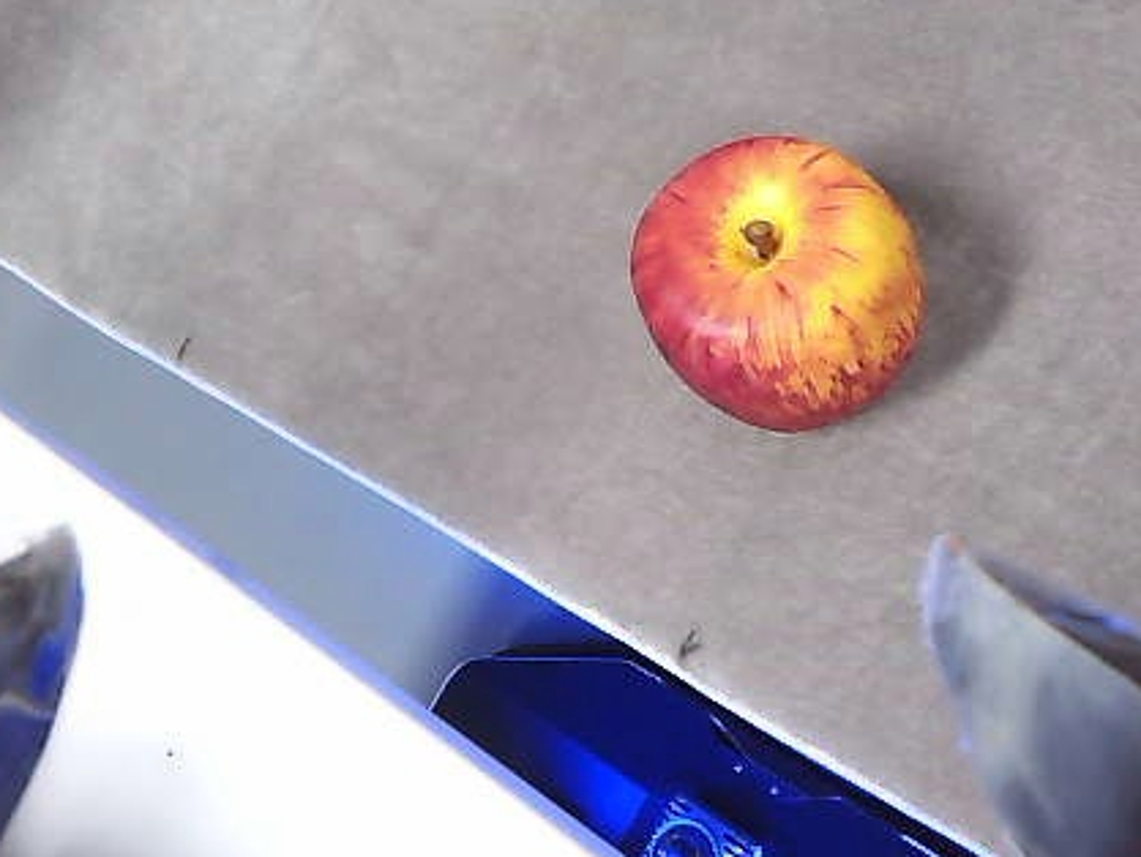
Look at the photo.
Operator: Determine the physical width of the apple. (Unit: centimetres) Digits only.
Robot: 7.6
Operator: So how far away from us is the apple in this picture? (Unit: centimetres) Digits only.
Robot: 29.0
